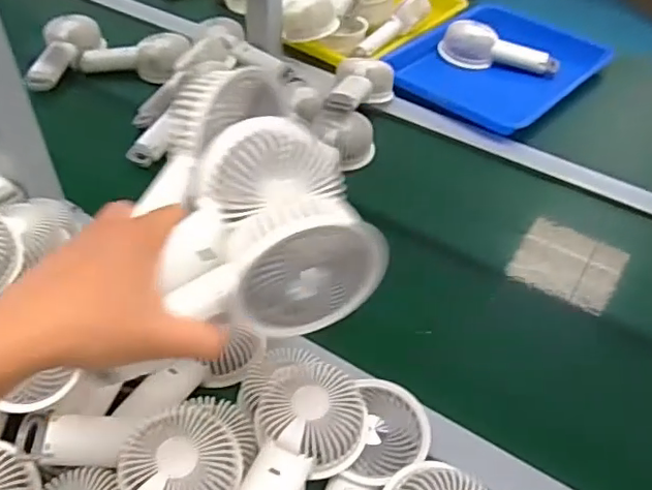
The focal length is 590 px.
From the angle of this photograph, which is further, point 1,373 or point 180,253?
point 180,253

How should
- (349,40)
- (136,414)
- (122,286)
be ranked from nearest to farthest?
(122,286) → (136,414) → (349,40)

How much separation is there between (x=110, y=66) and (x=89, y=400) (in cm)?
60.0

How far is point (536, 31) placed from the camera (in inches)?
40.42

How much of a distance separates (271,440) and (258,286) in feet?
0.511

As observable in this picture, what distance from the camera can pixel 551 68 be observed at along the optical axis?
0.954 m

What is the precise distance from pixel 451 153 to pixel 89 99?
568mm

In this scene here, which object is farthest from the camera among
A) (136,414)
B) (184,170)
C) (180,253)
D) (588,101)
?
(588,101)

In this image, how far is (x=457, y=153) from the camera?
2.922ft

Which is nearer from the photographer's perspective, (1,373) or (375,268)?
(1,373)

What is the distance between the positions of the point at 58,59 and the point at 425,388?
27.68 inches

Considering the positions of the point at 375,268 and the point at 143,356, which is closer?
the point at 143,356

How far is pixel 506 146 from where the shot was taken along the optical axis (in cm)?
83.8

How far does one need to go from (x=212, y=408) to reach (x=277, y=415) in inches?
2.41

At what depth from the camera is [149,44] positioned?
2.960 ft

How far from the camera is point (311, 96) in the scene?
0.813 m

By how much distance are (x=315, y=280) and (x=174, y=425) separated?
0.620 ft

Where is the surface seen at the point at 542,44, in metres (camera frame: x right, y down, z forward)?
(0.350, -0.319, 1.015)

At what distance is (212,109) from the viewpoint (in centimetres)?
38.0

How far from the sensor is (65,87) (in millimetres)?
926

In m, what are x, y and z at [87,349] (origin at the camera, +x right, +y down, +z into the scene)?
(-0.119, 0.053, 0.284)

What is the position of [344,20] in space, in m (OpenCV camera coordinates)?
(0.026, -0.337, 0.943)

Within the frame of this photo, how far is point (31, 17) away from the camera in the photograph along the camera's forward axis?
1181 millimetres
